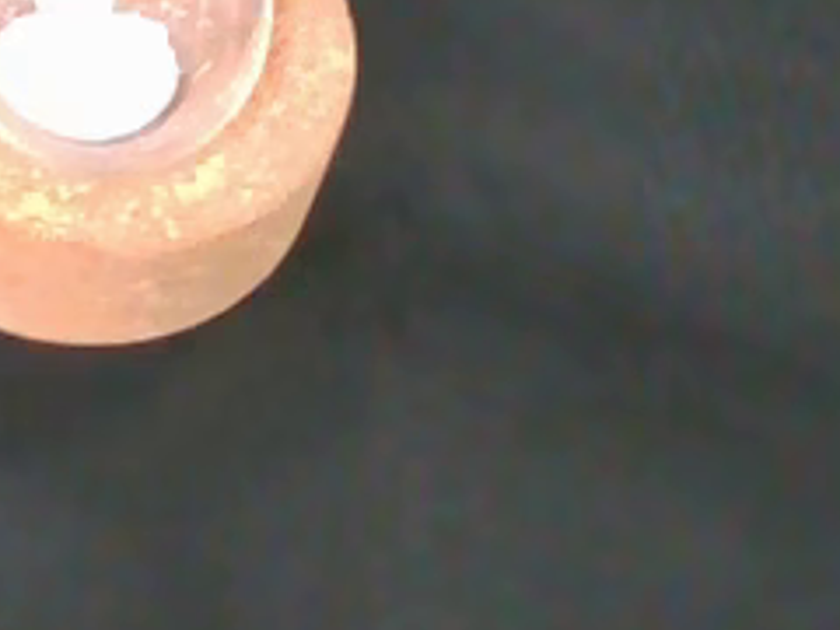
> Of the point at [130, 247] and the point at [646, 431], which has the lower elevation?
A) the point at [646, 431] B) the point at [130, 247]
A
